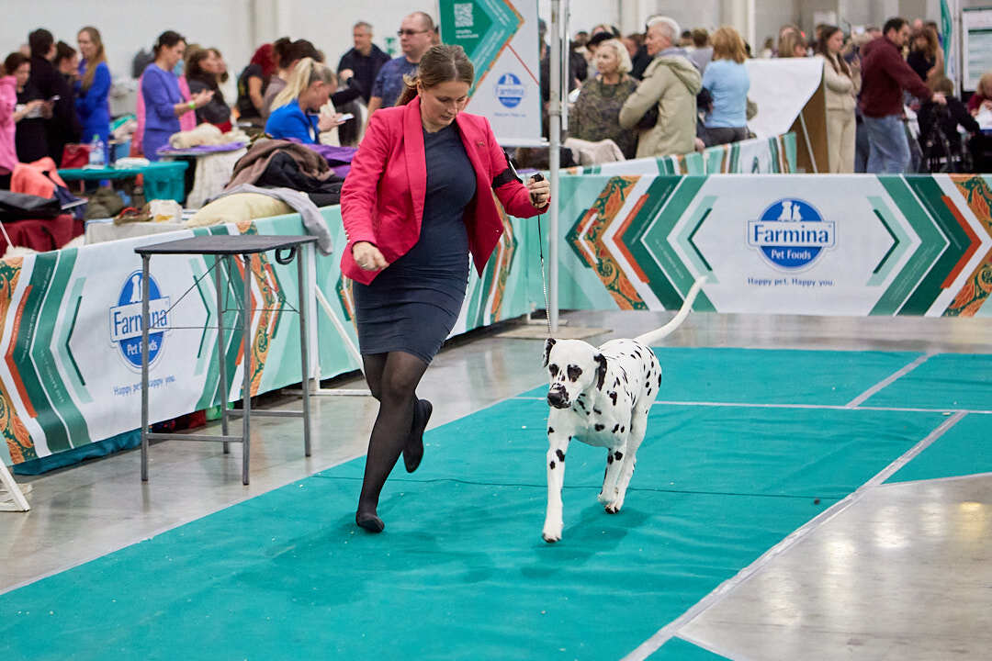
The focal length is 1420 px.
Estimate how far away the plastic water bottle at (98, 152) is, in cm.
1230.5
